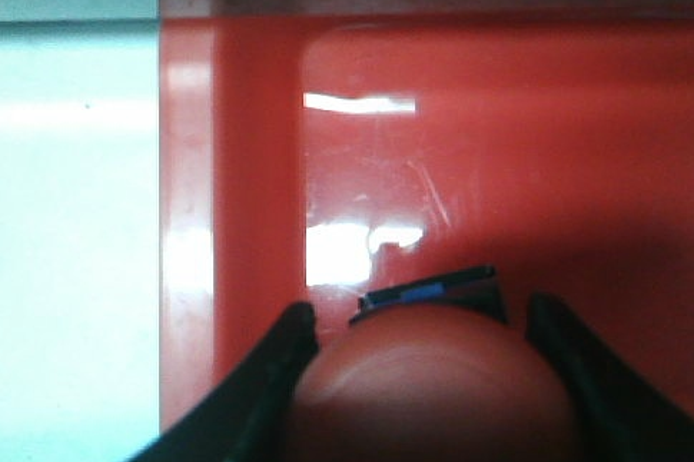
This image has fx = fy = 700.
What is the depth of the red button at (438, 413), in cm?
8.4
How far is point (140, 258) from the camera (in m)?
0.183
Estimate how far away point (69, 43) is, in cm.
18.5
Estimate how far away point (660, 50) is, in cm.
17.7
